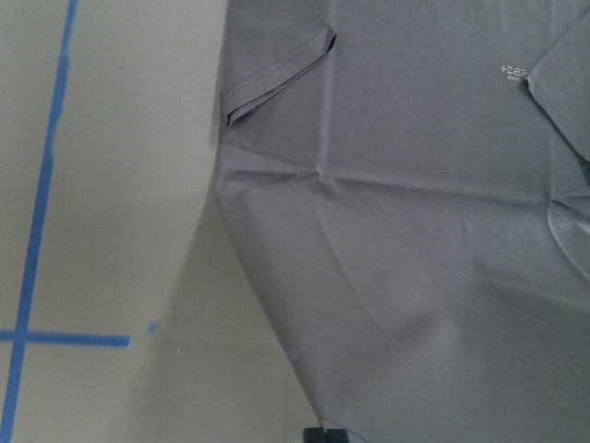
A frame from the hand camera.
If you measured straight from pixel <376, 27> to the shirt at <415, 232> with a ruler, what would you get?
9.1 in

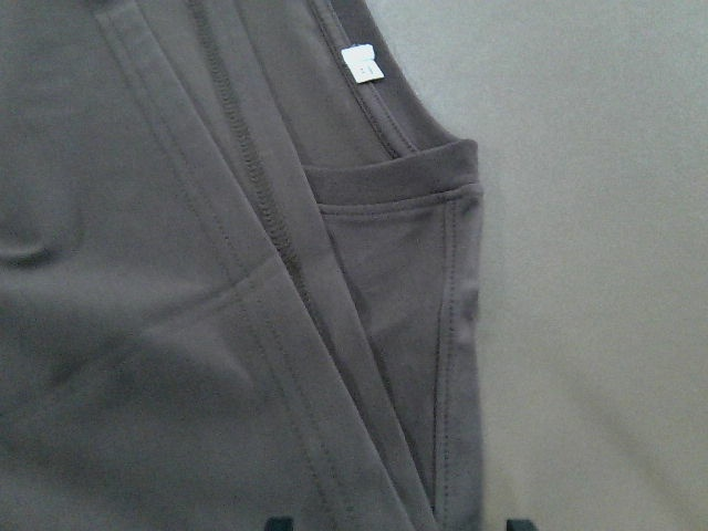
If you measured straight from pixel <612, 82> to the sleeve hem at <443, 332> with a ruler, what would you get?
5.0 in

